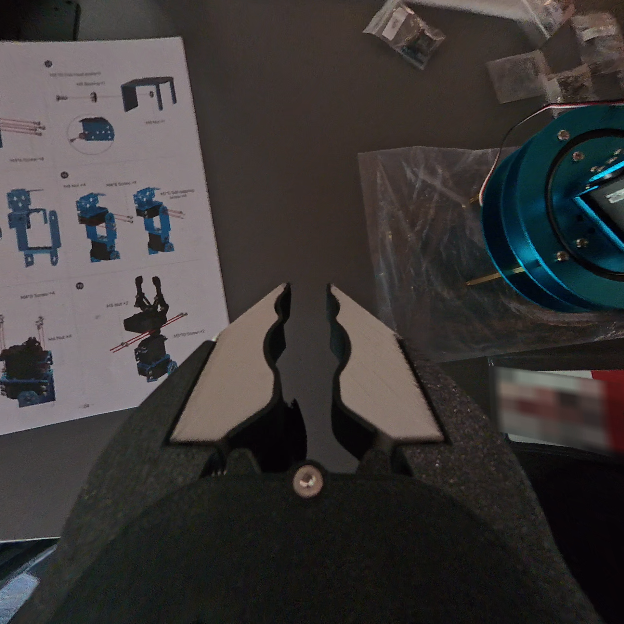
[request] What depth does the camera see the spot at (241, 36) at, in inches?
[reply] 8.6 inches
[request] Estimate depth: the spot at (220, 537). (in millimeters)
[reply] 44 millimeters
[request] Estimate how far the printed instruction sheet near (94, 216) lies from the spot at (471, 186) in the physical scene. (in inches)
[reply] 11.9 inches
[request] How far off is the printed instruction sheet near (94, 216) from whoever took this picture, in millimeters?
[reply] 196 millimeters
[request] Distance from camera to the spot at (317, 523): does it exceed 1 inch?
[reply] Yes
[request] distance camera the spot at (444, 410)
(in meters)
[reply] 0.070 meters
